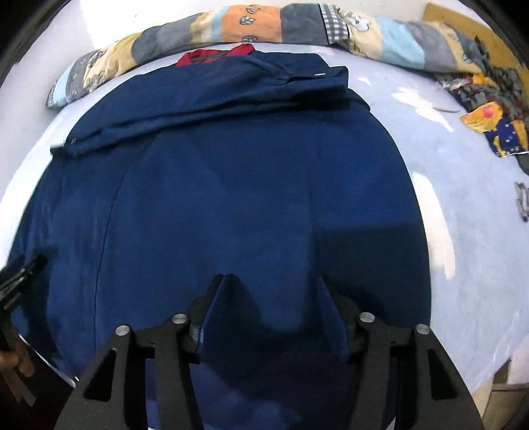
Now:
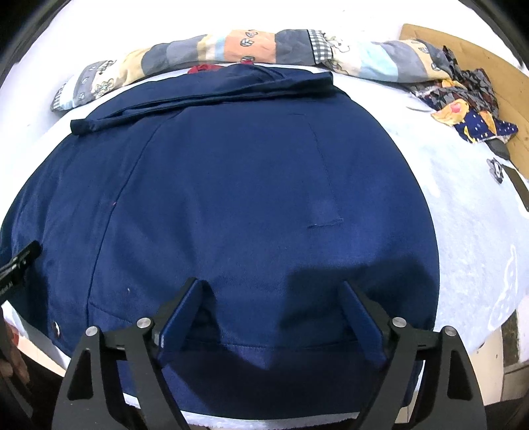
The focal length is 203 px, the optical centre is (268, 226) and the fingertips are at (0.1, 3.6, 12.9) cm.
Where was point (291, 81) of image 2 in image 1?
[290, 90]
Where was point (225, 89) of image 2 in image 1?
[206, 102]
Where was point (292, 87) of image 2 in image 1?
[291, 98]
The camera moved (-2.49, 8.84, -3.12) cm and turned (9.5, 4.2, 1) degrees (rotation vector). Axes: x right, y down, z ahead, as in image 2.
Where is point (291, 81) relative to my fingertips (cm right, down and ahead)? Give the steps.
In image 1: (290, 90)
Lens distortion: too large to triangulate
Estimated depth ≈ 22.3 cm
Right of the camera ≈ 3.1 cm
Down from the camera ≈ -19.5 cm
Offset = (right, down, depth) − fingertips = (3.1, -19.5, 22.3) − (0.1, 3.6, 12.9) = (3.0, -23.1, 9.4) cm
Would closing now pinch that exact spot? no
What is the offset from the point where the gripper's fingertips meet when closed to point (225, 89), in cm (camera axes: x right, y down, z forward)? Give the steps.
In image 1: (206, 102)
Lens distortion: too large to triangulate
Estimated depth ≈ 24.0 cm
Right of the camera ≈ -6.2 cm
Down from the camera ≈ -19.7 cm
Offset = (right, down, depth) − fingertips = (-6.2, -19.7, 24.0) − (0.1, 3.6, 12.9) = (-6.3, -23.3, 11.1) cm
Would closing now pinch that exact spot? no
